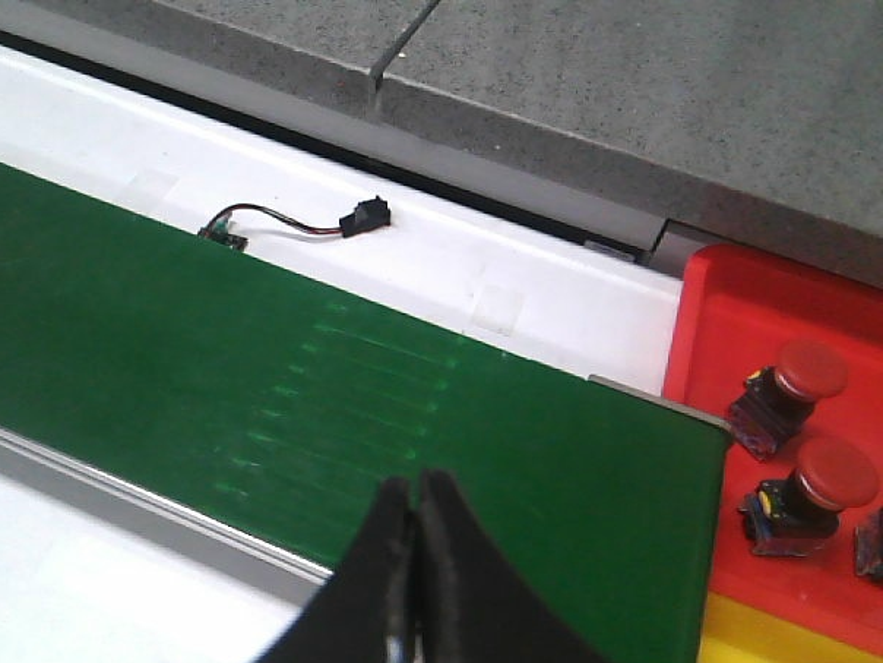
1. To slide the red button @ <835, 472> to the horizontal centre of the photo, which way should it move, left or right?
left
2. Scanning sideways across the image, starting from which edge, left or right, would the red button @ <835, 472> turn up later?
left
